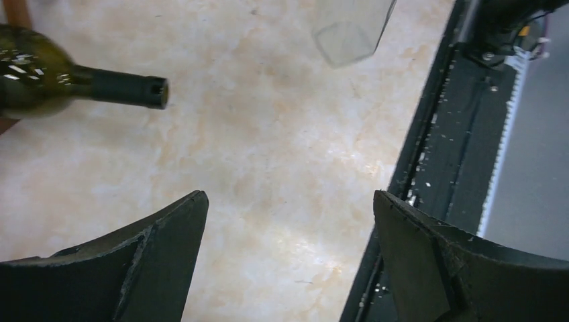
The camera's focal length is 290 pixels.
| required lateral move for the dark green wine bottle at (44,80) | Left |
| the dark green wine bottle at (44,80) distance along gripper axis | 0.114m |
